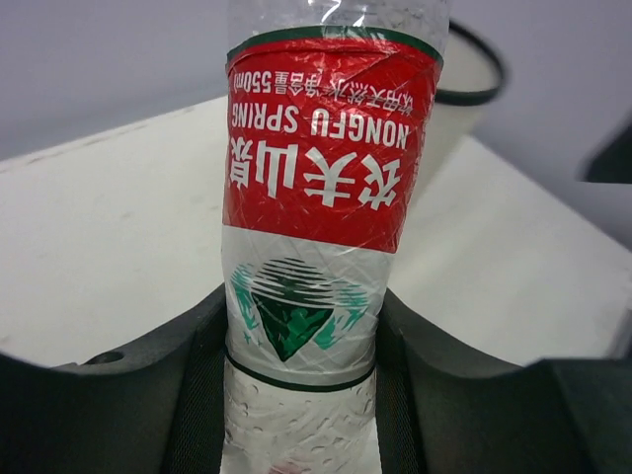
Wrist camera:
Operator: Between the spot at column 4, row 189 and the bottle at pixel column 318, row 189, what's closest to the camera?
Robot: Should be the bottle at pixel column 318, row 189.
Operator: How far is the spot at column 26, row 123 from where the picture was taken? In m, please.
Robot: Roughly 0.506 m.
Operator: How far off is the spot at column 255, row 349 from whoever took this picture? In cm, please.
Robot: Looks like 10.3 cm.
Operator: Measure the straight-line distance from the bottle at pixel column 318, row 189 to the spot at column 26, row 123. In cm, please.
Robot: Approximately 58.9 cm.
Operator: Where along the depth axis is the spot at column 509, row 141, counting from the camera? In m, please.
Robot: Depth: 0.767 m.
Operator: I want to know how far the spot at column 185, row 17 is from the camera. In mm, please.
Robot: 563 mm, roughly.
